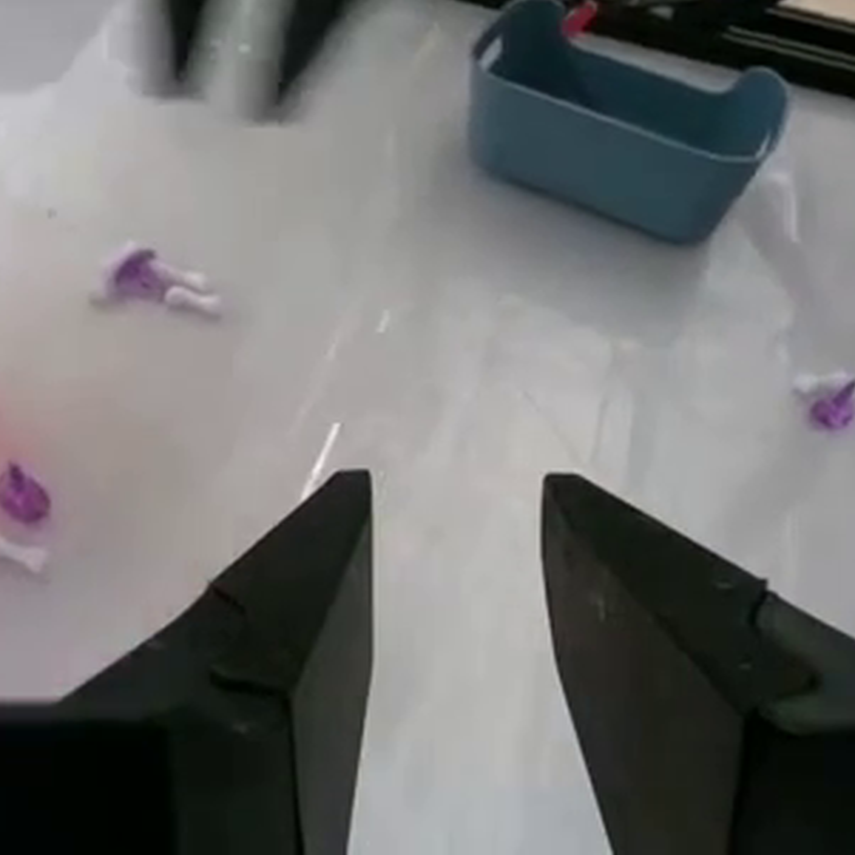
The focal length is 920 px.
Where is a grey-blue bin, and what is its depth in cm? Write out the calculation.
Location: (643, 146)
Edges: (471, 73), (757, 168)
Size in the image = sqrt((757 - 471)^2 + (168 - 73)^2) = 301 px
Physical size ≈ 14.0 cm
Distance from the camera = focal length * physical size / size in the image = 920 * 14.0 / 301 = 42.8 cm
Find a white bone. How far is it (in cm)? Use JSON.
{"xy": [7, 552], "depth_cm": 30.8}
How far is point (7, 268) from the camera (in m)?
0.401
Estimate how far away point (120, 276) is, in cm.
40.0
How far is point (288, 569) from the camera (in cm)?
7.8
